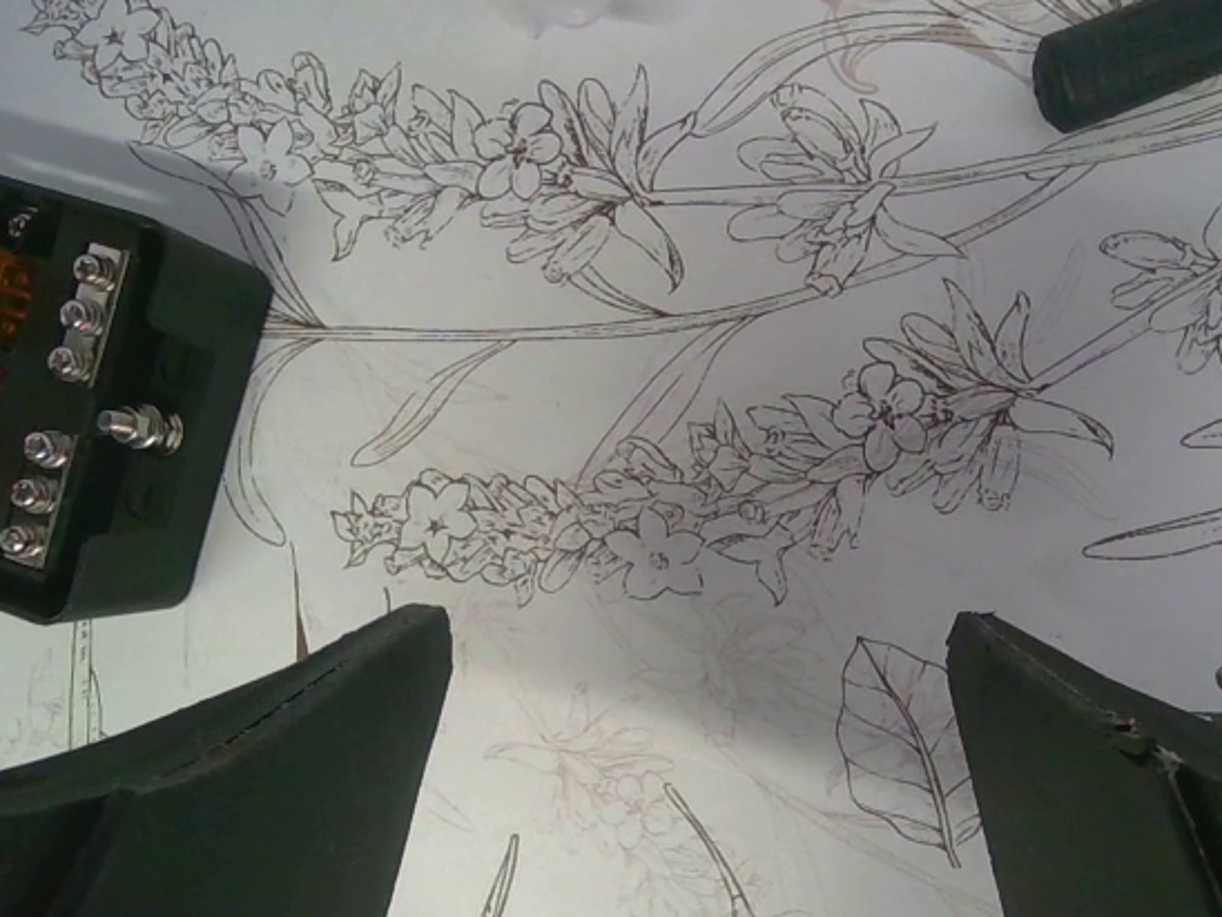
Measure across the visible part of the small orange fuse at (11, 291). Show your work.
Real span ≈ 1.9 cm
Opposite edges: (11, 253), (11, 344)
Span in the image = 344 − 253 = 91 px
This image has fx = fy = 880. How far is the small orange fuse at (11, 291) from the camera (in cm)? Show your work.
Depth = focal length × real span / span in the image = 880 × 1.9 / 91 = 18.4 cm
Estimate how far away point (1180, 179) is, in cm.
17.6
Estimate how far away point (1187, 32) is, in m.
0.17
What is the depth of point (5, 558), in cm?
17.5
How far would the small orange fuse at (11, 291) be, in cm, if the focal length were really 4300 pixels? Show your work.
Depth = focal length × real span / span in the image = 4300 × 1.9 / 91 = 89.8 cm
